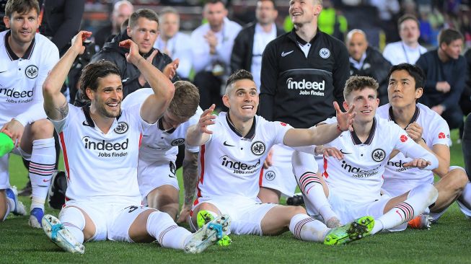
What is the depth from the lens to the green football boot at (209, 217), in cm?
1298.4
